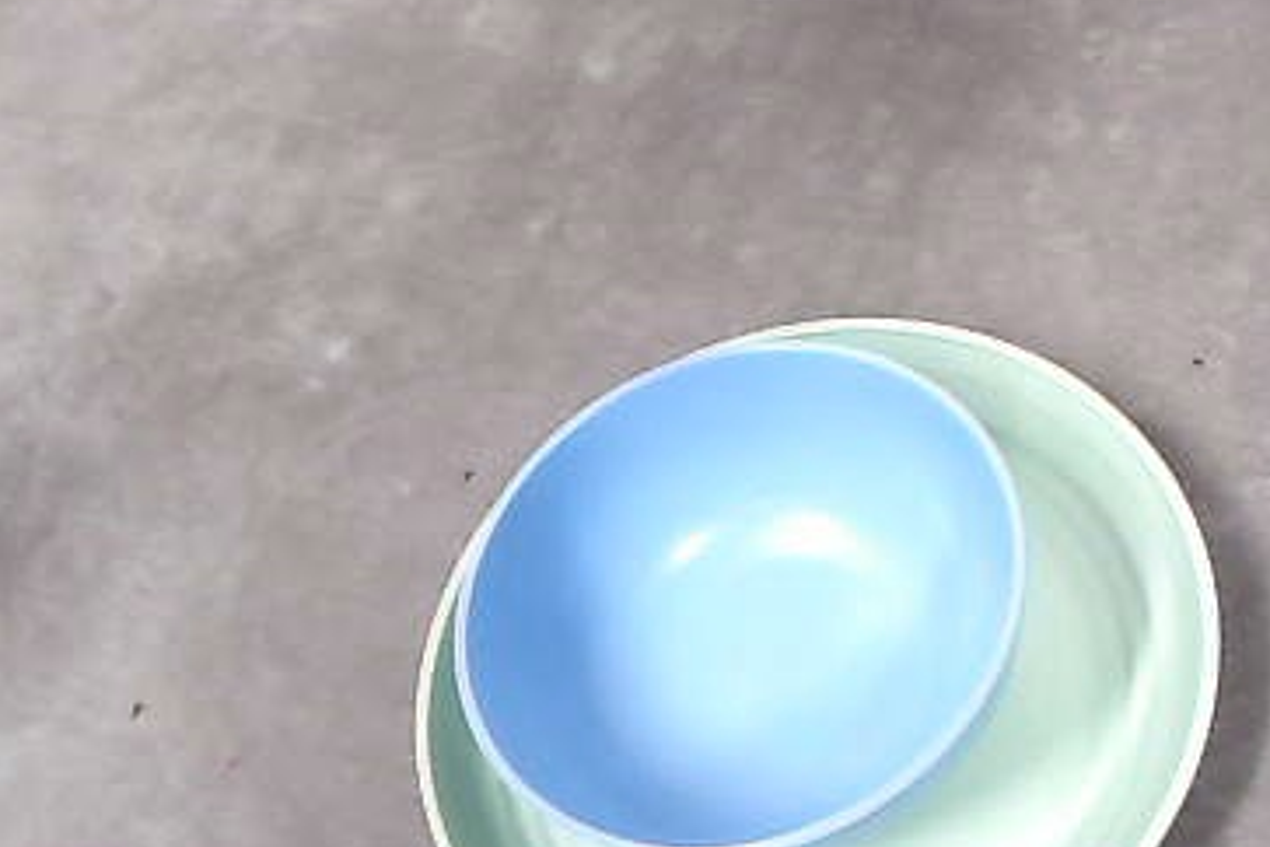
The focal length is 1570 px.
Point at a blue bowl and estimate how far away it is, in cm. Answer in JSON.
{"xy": [739, 614], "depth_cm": 42.3}
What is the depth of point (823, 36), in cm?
51.9
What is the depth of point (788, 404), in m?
0.405
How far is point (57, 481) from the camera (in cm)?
53.2
